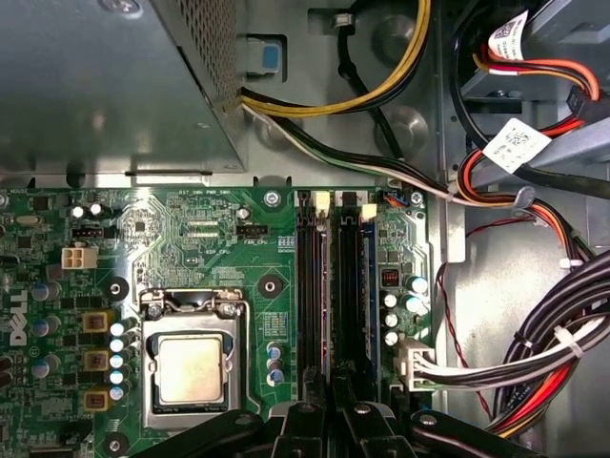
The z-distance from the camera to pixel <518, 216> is 21 centimeters.
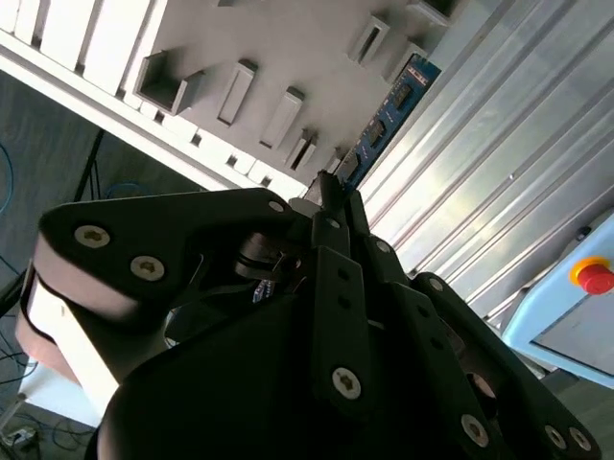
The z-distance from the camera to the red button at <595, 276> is 35 centimeters.
